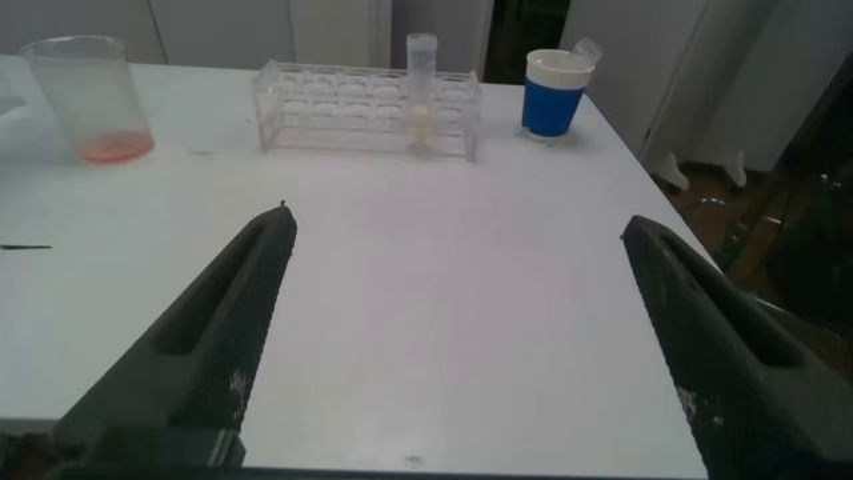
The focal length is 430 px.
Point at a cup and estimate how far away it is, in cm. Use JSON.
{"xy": [561, 68], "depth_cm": 51.1}
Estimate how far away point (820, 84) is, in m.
1.646
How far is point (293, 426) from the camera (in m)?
0.248
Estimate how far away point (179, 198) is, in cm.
40.4
